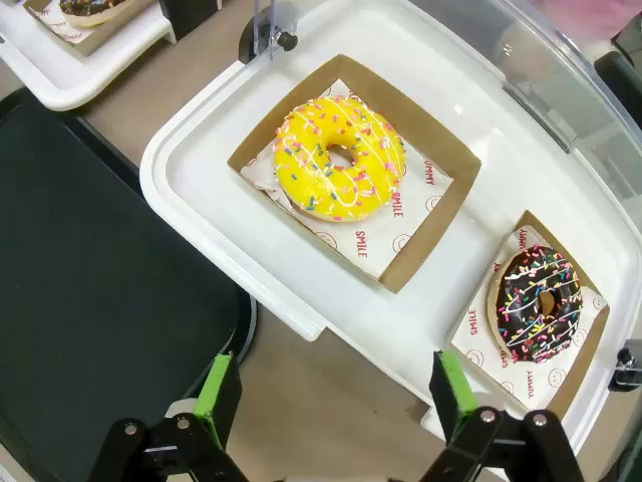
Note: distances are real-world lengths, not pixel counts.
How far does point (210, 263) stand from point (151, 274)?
4.7 centimetres

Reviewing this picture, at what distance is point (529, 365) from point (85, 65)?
1.519 feet

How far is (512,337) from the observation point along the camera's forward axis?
0.21 meters

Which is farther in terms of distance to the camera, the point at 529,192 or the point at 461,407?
the point at 529,192

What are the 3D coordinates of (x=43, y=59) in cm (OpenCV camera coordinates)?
(-29.3, -20.7, 27.4)

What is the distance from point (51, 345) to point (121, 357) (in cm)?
7.7

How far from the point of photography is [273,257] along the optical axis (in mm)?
232

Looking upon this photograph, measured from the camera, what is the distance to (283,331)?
0.24 metres

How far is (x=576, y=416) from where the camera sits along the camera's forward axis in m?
0.20

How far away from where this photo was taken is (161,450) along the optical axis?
8.5cm

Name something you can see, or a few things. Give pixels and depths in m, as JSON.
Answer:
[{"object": "white tray", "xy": [202, 162], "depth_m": 0.240}]

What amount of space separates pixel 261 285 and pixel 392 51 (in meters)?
0.22

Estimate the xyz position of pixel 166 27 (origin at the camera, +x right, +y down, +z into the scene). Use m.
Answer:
(-0.130, -0.196, 0.259)

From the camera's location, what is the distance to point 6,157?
0.909 feet

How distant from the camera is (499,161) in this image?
0.828ft

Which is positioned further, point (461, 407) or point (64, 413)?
point (64, 413)

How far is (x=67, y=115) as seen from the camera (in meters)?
0.28
